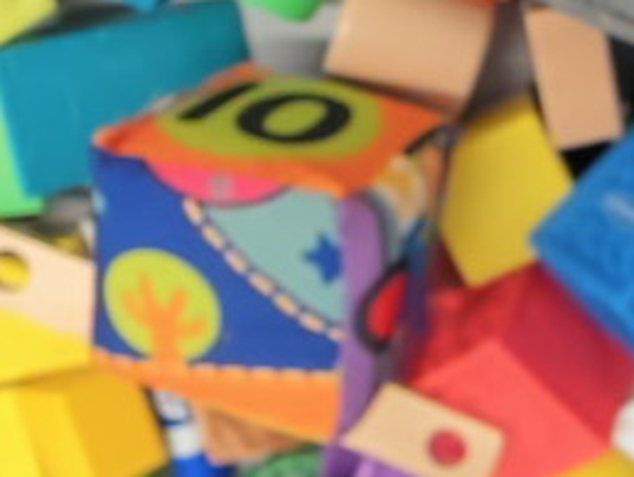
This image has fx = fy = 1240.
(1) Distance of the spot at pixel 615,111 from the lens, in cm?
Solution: 37.8
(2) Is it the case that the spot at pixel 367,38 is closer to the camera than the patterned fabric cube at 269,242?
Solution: nope
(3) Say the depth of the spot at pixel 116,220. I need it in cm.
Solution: 34.1
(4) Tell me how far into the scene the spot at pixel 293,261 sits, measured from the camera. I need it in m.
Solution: 0.329
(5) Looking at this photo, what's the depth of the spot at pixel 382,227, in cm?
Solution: 32.6
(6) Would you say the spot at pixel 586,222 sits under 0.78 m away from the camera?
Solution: yep
